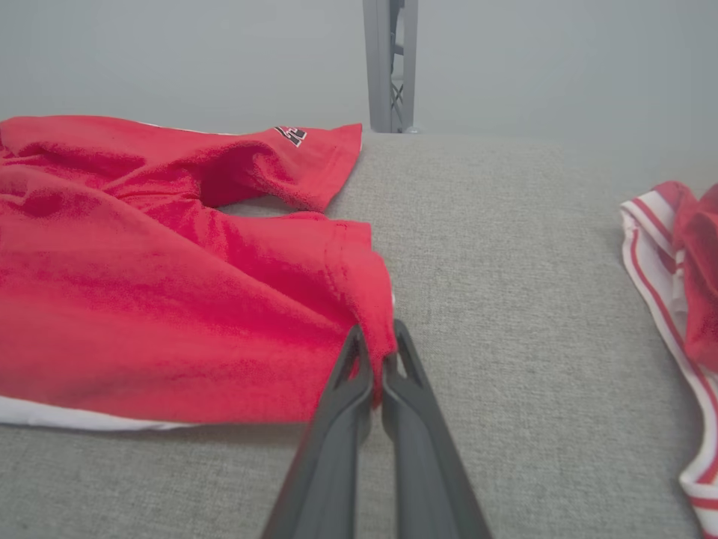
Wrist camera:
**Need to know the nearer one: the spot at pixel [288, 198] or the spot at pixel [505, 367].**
spot at pixel [505, 367]

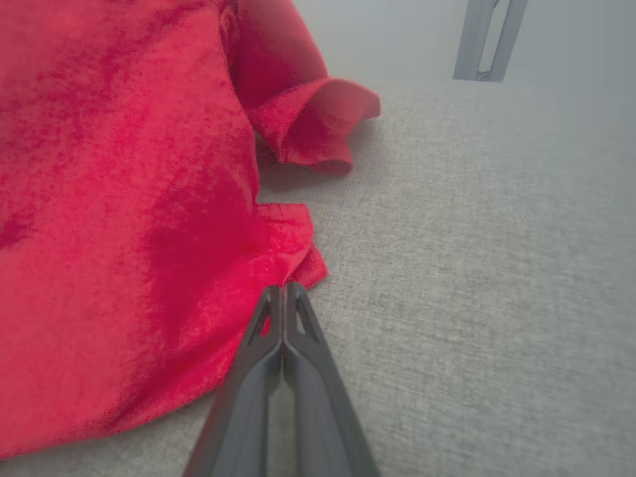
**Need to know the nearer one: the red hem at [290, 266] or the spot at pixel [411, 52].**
red hem at [290, 266]

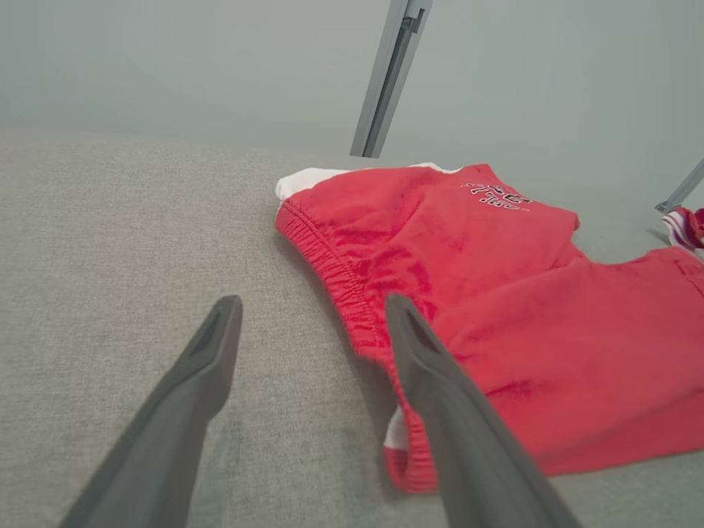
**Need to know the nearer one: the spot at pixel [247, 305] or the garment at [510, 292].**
spot at pixel [247, 305]

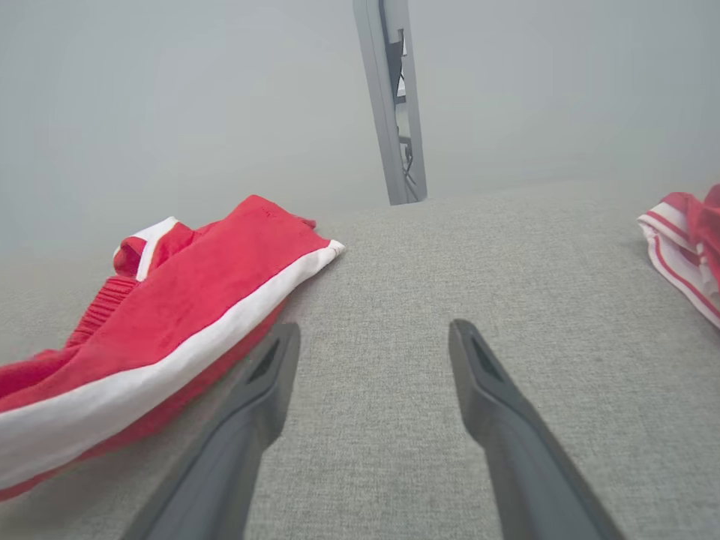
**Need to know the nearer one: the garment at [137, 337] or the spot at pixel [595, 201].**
garment at [137, 337]

